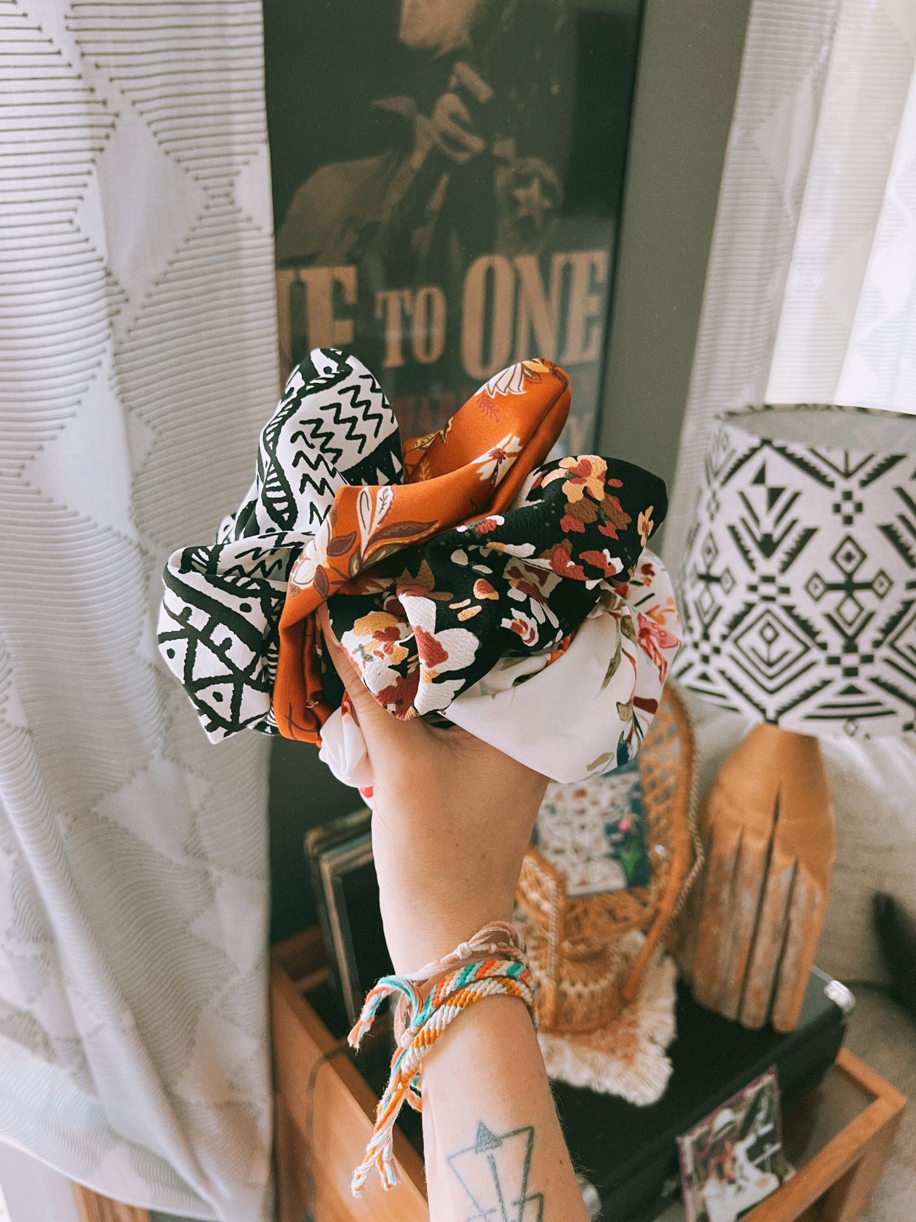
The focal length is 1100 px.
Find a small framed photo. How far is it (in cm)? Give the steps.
Position in the image: (349, 904)
Opposite edges: (337, 819), (354, 1021)
Apparent size = sqrt((354 - 337)^2 + (1021 - 819)^2) = 203 px
Actual size ≈ 15.8 cm
Depth = focal length * actual size / apparent size = 1100 * 15.8 / 203 = 85.6 cm
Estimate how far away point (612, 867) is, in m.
0.921
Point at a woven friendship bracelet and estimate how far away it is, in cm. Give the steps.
Position in the image: (433, 1028)
Opposite edges: (352, 1189), (503, 925)
Apparent size = sqrt((503 - 352)^2 + (1189 - 925)^2) = 304 px
Actual size ≈ 13.6 cm
Depth = focal length * actual size / apparent size = 1100 * 13.6 / 304 = 49.2 cm
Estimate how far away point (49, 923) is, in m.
0.728
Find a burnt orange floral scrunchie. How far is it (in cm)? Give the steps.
Position in the image: (412, 519)
Opposite edges: (272, 702), (551, 364)
Apparent size = sqrt((551 - 272)^2 + (702 - 364)^2) = 438 px
Actual size ≈ 18.4 cm
Depth = focal length * actual size / apparent size = 1100 * 18.4 / 438 = 46.2 cm
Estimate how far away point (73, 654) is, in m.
0.677
